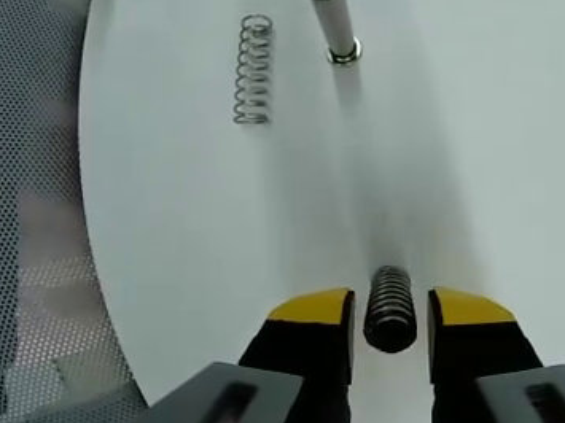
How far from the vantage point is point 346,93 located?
5.58 inches

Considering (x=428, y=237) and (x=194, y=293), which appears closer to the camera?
(x=428, y=237)

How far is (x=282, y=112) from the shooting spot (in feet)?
0.495

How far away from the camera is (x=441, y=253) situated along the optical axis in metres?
0.132

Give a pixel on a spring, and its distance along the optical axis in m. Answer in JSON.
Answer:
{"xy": [390, 309], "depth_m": 0.106}

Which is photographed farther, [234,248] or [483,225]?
[234,248]

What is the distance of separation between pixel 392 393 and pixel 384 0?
0.192 metres

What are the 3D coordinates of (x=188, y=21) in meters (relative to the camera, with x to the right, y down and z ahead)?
(-0.061, -0.103, 0.168)

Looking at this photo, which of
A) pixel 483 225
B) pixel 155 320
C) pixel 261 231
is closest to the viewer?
pixel 483 225

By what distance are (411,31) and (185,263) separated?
0.159 m

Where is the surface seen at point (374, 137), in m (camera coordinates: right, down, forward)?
(0.039, -0.032, 0.139)

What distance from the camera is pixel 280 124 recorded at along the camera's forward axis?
0.151 meters

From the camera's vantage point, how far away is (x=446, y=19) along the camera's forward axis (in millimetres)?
126

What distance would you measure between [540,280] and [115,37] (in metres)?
0.282

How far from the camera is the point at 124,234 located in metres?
0.183

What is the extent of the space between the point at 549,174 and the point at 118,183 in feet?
0.741

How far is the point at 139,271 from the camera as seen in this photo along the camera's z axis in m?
0.180

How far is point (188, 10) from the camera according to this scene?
16.8 centimetres
